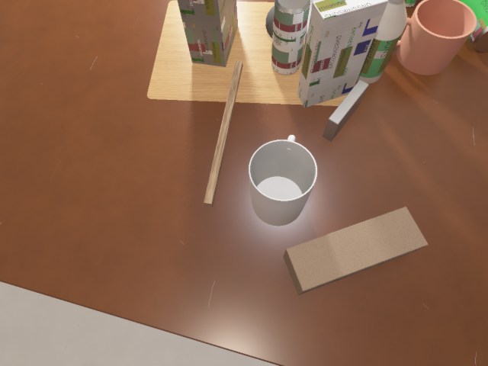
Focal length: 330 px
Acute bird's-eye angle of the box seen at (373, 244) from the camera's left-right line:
19°
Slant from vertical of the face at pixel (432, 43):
0°
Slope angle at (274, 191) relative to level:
0°
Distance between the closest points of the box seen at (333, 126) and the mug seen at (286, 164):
7.3 cm
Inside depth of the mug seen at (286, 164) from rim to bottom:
10.2 cm
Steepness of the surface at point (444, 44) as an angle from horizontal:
90°
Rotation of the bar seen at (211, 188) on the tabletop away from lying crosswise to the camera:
81°
